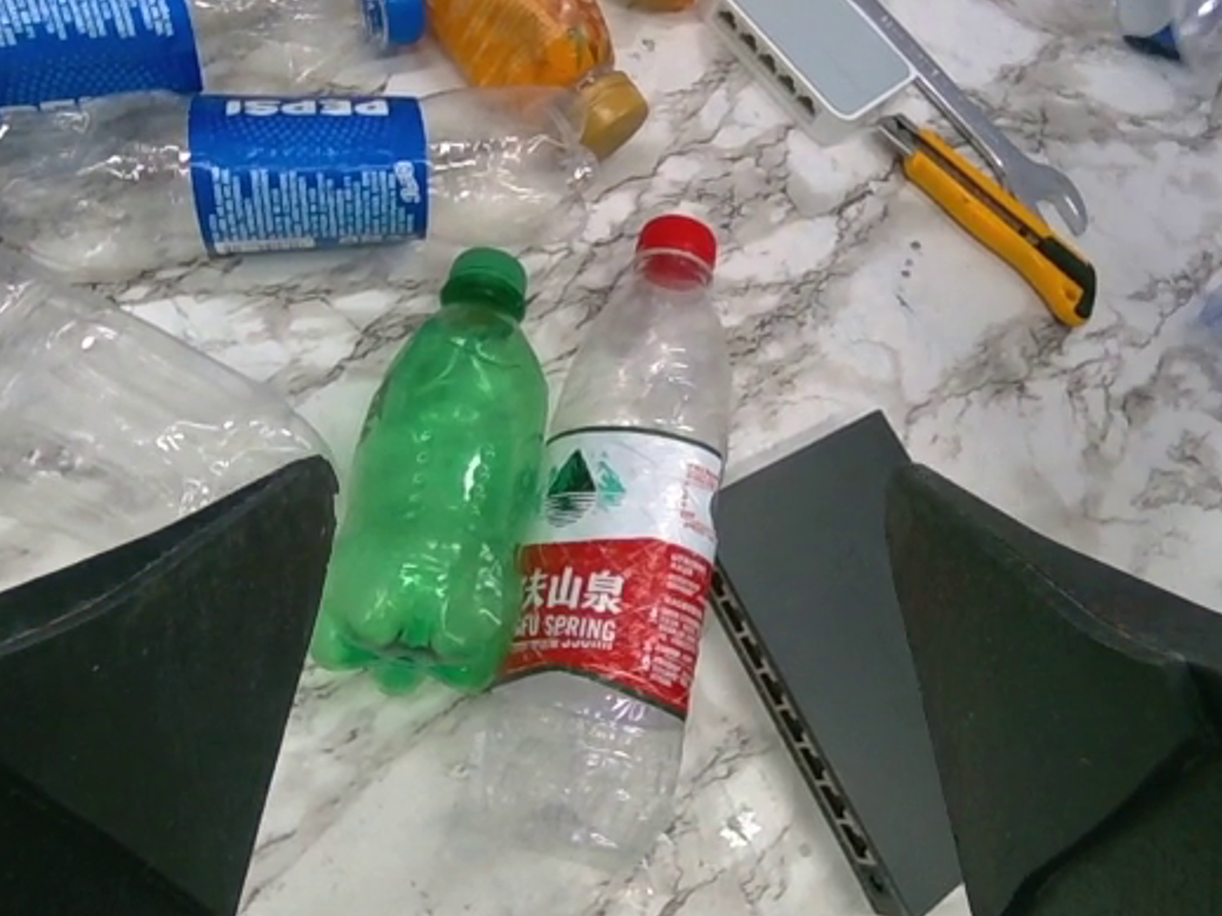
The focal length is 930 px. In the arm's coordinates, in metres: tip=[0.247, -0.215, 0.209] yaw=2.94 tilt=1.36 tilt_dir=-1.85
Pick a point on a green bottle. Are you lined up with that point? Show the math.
Green bottle: pixel (420, 592)
Going straight down, the gripper lands at: (475, 634)
Offset right in the picture ≈ -0.017 m
Offset up in the picture ≈ 0.010 m
Picture right, in the arm's axes = (cos(yaw), sin(yaw)) = (cos(2.94), sin(2.94)) = (-0.980, 0.200)
Picture up, in the arm's axes = (-sin(yaw), cos(yaw)) = (-0.200, -0.980)
Move = offset right · picture right + offset up · picture up = -0.017 · (-0.980, 0.200) + 0.010 · (-0.200, -0.980) = (0.015, -0.013) m
New position = tip + move = (0.247, -0.215) + (0.015, -0.013) = (0.262, -0.228) m
Distance to move = √(0.015² + (-0.013)²) = 0.01985 m
Lined up (within 0.02 m)? 0.01985 < 0.02, so yes
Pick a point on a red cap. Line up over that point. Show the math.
Red cap: pixel (672, 231)
Going straight down, the gripper lands at: (475, 634)
Offset right in the picture ≈ 0.065 m
Offset up in the picture ≈ 0.161 m
Picture right, in the arm's axes = (cos(yaw), sin(yaw)) = (cos(2.94), sin(2.94)) = (-0.980, 0.200)
Picture up, in the arm's axes = (-sin(yaw), cos(yaw)) = (-0.200, -0.980)
Move = offset right · picture right + offset up · picture up = 0.065 · (-0.980, 0.200) + 0.161 · (-0.200, -0.980) = (-0.096, -0.145) m
New position = tip + move = (0.247, -0.215) + (-0.096, -0.145) = (0.151, -0.360) m
Distance to move = √((-0.096)² + (-0.145)²) = 0.174 m
Lined up to begin with (within 0.02 m)? 0.174 ≥ 0.02, so no
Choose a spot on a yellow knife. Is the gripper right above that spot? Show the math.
Yellow knife: pixel (964, 191)
Going straight down, the gripper lands at: (475, 634)
Offset right in the picture ≈ 0.233 m
Offset up in the picture ≈ 0.240 m
Picture right, in the arm's axes = (cos(yaw), sin(yaw)) = (cos(2.94), sin(2.94)) = (-0.980, 0.200)
Picture up, in the arm's axes = (-sin(yaw), cos(yaw)) = (-0.200, -0.980)
Move = offset right · picture right + offset up · picture up = 0.233 · (-0.980, 0.200) + 0.240 · (-0.200, -0.980) = (-0.276, -0.189) m
New position = tip + move = (0.247, -0.215) + (-0.276, -0.189) = (-0.029, -0.404) m
Distance to move = √((-0.276)² + (-0.189)²) = 0.335 m
Lined up (within 0.02 m)? 0.335 ≥ 0.02, so no
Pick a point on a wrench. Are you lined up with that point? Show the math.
Wrench: pixel (1032, 180)
Going straight down, the gripper lands at: (475, 634)
Offset right in the picture ≈ 0.287 m
Offset up in the picture ≈ 0.268 m
Picture right, in the arm's axes = (cos(yaw), sin(yaw)) = (cos(2.94), sin(2.94)) = (-0.980, 0.200)
Picture up, in the arm's axes = (-sin(yaw), cos(yaw)) = (-0.200, -0.980)
Move = offset right · picture right + offset up · picture up = 0.287 · (-0.980, 0.200) + 0.268 · (-0.200, -0.980) = (-0.335, -0.205) m
New position = tip + move = (0.247, -0.215) + (-0.335, -0.205) = (-0.088, -0.420) m
Distance to move = √((-0.335)² + (-0.205)²) = 0.393 m
Lined up (within 0.02 m)? 0.393 ≥ 0.02, so no
